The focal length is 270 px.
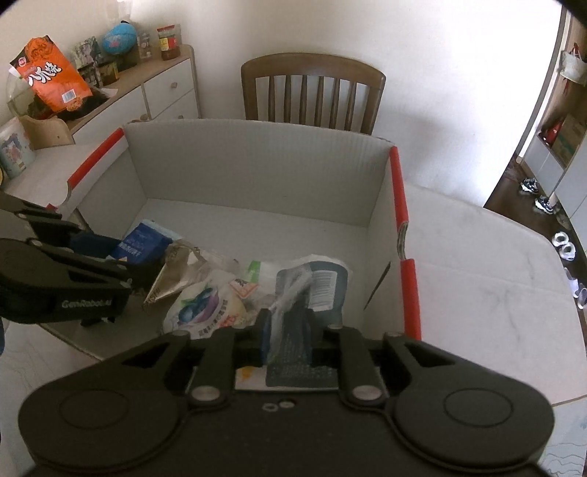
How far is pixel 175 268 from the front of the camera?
0.209 meters

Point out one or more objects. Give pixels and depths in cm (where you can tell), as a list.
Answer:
- jar (168, 43): 68.7 cm
- low cabinet (161, 92): 70.6 cm
- pale marbled table (476, 264): 26.7 cm
- white cable (282, 306)
- wooden chair (313, 65): 71.7 cm
- small globe (119, 39)

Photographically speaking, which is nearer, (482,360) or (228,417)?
(228,417)

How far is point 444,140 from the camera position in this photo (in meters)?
0.850

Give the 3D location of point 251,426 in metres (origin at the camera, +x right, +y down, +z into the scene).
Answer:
(-0.007, 0.035, 0.047)

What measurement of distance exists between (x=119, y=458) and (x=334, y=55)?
0.949m

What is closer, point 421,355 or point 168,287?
point 421,355

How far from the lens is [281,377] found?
16.0 cm

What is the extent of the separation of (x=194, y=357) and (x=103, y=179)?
9.34 inches

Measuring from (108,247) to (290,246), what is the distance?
0.173 m

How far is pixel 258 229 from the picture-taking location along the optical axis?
0.287 meters

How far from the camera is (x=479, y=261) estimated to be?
270 millimetres

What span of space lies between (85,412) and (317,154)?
0.237 m

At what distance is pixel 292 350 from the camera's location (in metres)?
0.166

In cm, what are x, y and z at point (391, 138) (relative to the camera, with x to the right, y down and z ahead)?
(39.3, -42.7, 91.6)

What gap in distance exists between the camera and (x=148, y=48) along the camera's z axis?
2.411ft

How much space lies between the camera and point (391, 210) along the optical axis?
183 millimetres

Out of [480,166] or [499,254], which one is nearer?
[499,254]
